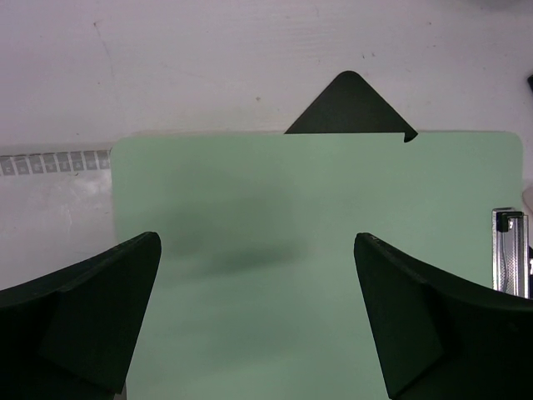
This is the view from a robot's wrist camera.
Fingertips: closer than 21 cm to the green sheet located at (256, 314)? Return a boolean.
true
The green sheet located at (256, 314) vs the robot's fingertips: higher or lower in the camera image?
lower
